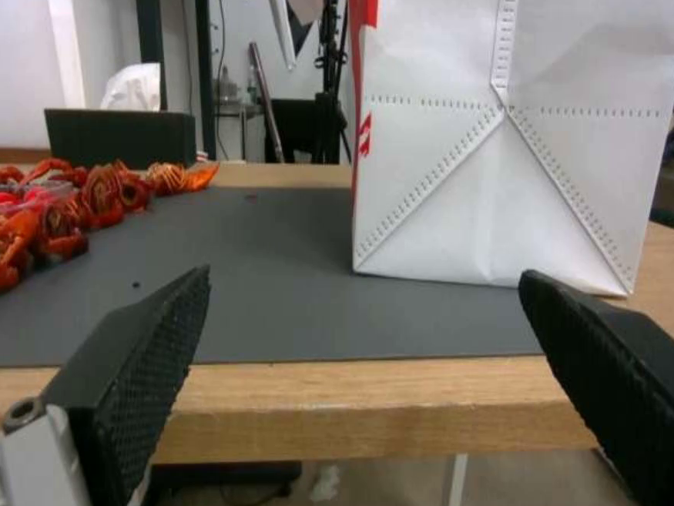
the point at column 588, row 304 distance from lens: 9 centimetres
the point at column 594, row 27 distance from lens: 23 centimetres
the point at column 618, row 42 distance from lens: 23 centimetres
the point at column 161, row 61 distance from lens: 90 centimetres
the point at column 267, row 83 distance from lens: 314 centimetres
the point at column 425, row 313 distance from lens: 24 centimetres
